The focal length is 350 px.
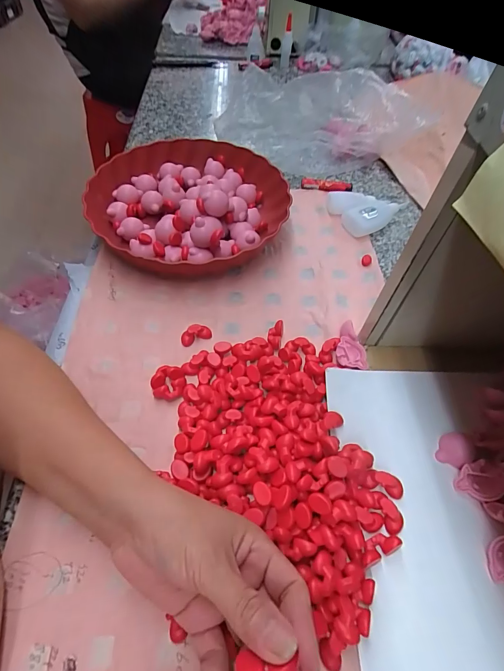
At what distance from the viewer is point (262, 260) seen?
1.421 ft

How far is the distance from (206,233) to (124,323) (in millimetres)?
130

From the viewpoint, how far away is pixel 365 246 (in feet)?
1.500

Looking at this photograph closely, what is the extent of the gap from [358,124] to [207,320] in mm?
397

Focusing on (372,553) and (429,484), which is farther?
(429,484)

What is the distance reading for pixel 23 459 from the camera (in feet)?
0.799

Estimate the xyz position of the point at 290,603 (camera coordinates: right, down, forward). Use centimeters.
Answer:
(2.2, 15.1, 19.8)

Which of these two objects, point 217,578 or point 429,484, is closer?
point 217,578

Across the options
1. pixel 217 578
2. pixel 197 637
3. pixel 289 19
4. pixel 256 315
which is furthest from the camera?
pixel 289 19

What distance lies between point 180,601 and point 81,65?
154.4 cm

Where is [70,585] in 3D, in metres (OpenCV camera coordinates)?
(-0.128, 0.176, 0.246)

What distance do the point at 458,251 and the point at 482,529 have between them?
0.207m

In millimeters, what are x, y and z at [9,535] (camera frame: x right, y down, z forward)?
(-181, 149, 261)

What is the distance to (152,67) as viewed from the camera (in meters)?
0.798

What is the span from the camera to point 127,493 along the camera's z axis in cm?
21.5

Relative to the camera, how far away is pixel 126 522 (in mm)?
212

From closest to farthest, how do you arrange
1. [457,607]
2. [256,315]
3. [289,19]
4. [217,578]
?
1. [217,578]
2. [457,607]
3. [256,315]
4. [289,19]

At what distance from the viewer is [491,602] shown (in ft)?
0.790

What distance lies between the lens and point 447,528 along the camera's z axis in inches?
10.52

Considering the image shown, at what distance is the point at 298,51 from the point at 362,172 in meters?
0.416

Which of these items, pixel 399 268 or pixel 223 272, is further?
pixel 223 272

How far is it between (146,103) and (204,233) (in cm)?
51.4

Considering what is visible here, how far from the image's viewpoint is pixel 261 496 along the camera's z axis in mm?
256
